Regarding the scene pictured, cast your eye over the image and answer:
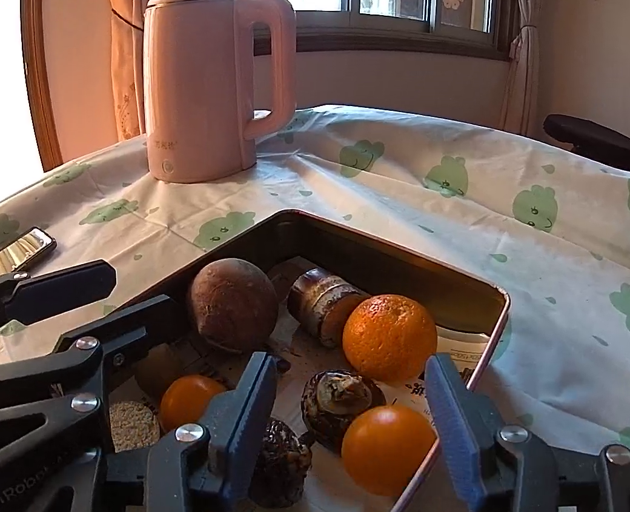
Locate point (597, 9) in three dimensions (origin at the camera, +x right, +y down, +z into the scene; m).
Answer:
(1.669, -1.543, 1.387)

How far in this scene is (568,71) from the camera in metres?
1.745

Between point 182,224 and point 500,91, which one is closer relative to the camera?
point 182,224

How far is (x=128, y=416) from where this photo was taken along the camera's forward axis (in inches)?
5.09

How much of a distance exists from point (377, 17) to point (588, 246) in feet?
4.702

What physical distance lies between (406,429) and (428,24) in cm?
189.1

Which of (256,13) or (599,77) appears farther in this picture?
(599,77)

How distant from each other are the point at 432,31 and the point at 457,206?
164.5 centimetres

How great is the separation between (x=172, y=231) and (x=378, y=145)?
0.230 meters

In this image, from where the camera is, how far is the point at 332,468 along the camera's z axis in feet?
0.456

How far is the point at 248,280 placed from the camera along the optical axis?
18.0cm

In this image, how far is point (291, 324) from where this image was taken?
0.214 m

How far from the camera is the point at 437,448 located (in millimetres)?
104

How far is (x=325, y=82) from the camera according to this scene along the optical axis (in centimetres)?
125.3

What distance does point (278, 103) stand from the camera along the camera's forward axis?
14.75 inches

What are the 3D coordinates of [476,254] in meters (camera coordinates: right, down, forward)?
(0.123, -0.002, 0.265)

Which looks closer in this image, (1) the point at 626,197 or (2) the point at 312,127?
(1) the point at 626,197
